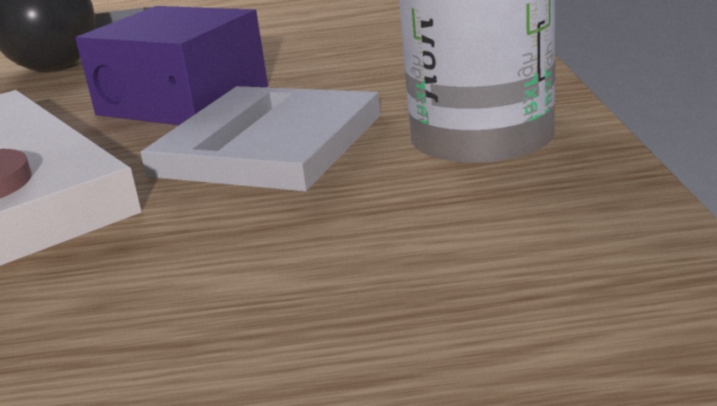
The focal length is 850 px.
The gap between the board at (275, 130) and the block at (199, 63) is 6 millimeters.
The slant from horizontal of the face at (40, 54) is 62 deg.
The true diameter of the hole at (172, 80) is 5 millimeters.
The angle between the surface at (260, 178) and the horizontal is 90 deg.
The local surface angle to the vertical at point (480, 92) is 0 deg.
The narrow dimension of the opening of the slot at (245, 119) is 13 millimeters.
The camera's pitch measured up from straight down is 64 deg.
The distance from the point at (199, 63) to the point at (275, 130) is 72 millimeters.
